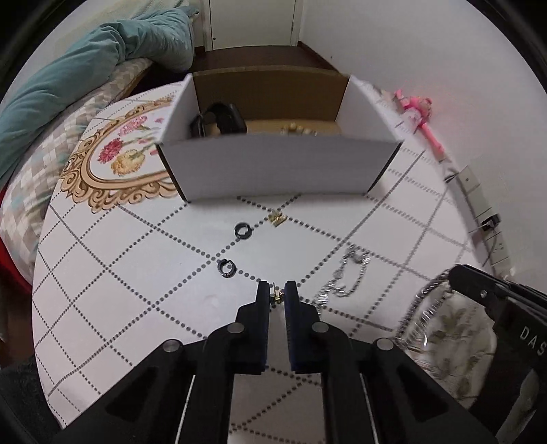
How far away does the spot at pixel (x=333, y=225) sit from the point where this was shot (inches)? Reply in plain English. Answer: In camera coordinates, the spot at pixel (x=333, y=225) has a depth of 6.8 inches.
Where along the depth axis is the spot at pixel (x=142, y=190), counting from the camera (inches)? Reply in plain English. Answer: By my estimate, the spot at pixel (x=142, y=190) is 7.0 inches from the camera.
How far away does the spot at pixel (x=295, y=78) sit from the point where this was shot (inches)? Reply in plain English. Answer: Looking through the camera, the spot at pixel (x=295, y=78) is about 7.0 inches away.
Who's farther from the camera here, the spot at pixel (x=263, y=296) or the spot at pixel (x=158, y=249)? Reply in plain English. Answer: Of the spot at pixel (x=263, y=296) and the spot at pixel (x=158, y=249), the more remote from the camera is the spot at pixel (x=158, y=249).
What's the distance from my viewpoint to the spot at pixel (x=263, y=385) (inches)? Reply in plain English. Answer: The depth of the spot at pixel (x=263, y=385) is 4.7 inches.
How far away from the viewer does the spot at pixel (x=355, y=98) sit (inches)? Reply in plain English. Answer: The distance from the camera to the spot at pixel (x=355, y=98) comes out to 7.0 inches.
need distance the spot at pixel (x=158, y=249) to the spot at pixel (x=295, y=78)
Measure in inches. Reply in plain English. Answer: The vector from the spot at pixel (x=158, y=249) to the spot at pixel (x=295, y=78) has a length of 8.4 inches.
